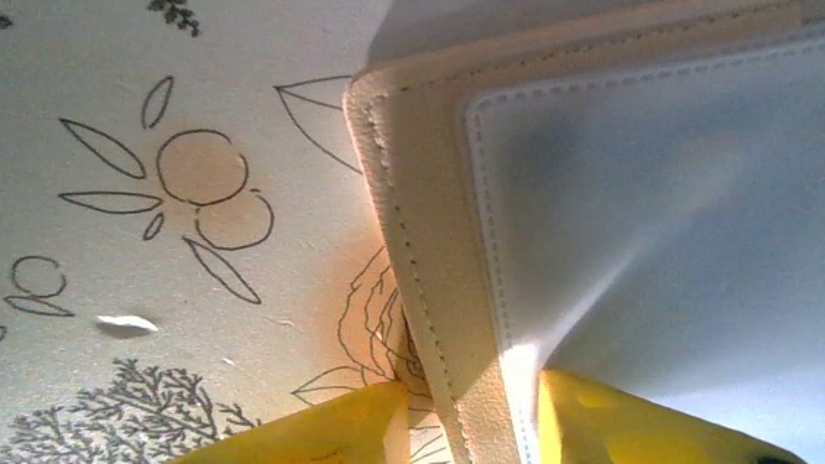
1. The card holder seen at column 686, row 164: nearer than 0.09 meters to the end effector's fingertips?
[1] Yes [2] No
[1] Yes
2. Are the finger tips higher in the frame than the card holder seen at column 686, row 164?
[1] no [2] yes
[1] no
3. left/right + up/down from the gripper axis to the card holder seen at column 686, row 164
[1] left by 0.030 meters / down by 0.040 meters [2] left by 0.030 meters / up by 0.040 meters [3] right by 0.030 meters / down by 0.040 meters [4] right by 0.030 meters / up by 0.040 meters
[4] right by 0.030 meters / up by 0.040 meters
